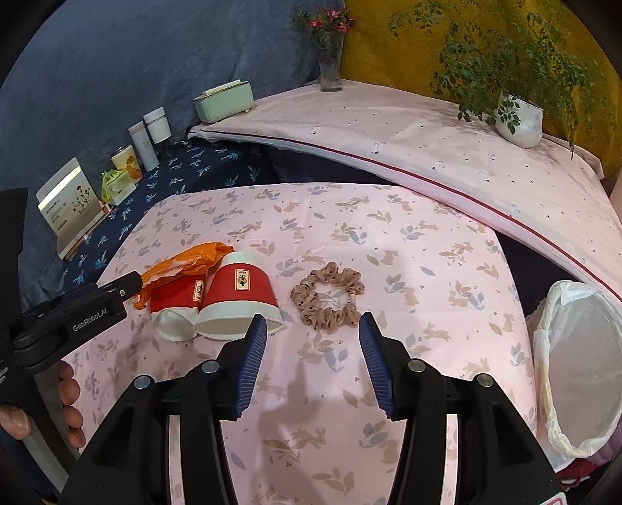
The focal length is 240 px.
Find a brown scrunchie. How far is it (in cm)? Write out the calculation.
Pixel: (305, 298)
Edges: (300, 314), (362, 284)
Size in pixels = √((362 - 300)² + (314 - 284)²) = 69 px
Real size ≈ 7.0 cm
Depth = focal length · real size / size in pixels = 240 · 7.0 / 69 = 24.3 cm
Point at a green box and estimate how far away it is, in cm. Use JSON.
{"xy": [229, 99], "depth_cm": 63.1}
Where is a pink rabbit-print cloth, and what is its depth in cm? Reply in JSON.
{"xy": [314, 439], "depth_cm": 15.8}
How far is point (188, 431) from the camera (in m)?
0.05
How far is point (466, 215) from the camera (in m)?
0.31
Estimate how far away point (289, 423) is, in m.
0.17
